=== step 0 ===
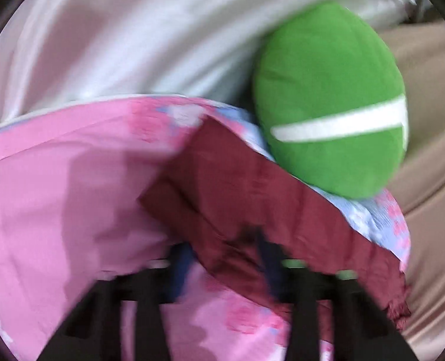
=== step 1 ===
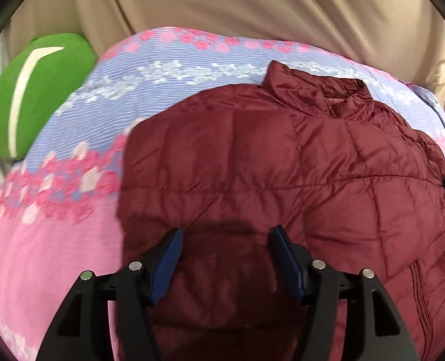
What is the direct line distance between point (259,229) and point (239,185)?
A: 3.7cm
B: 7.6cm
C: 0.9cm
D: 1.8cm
A
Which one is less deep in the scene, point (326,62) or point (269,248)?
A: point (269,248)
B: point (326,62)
A
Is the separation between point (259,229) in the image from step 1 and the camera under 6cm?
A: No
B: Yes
A
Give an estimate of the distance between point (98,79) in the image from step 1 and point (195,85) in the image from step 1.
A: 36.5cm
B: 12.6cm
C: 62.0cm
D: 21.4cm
D
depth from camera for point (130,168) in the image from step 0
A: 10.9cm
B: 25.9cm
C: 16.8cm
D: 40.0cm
A
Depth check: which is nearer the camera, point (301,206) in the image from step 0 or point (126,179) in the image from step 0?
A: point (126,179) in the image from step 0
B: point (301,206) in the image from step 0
A
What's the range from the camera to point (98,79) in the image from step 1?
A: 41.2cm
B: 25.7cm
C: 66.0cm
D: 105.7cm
B
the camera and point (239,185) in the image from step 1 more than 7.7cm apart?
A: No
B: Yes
B
